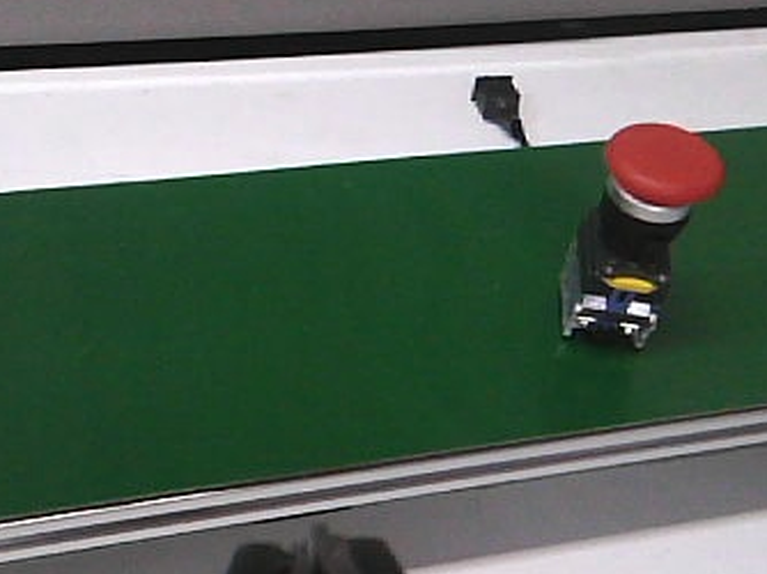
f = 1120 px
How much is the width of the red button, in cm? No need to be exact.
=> roughly 4 cm
